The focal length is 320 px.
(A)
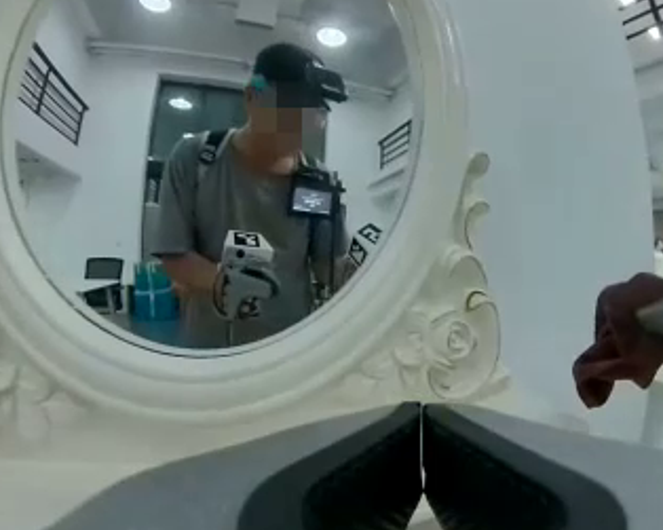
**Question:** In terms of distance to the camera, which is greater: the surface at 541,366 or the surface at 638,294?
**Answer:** The surface at 541,366.

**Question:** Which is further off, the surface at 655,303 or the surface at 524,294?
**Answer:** The surface at 524,294.

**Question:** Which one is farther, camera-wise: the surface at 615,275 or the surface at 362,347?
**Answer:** The surface at 615,275.

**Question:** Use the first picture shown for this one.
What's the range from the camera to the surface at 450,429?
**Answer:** 8.3 cm.

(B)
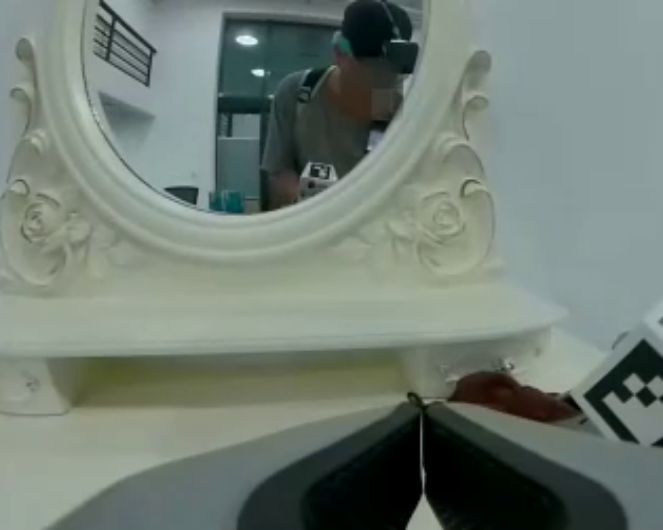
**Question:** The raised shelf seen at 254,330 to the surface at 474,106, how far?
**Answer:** 36.8 cm.

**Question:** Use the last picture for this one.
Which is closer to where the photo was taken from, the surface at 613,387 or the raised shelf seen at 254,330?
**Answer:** The surface at 613,387.

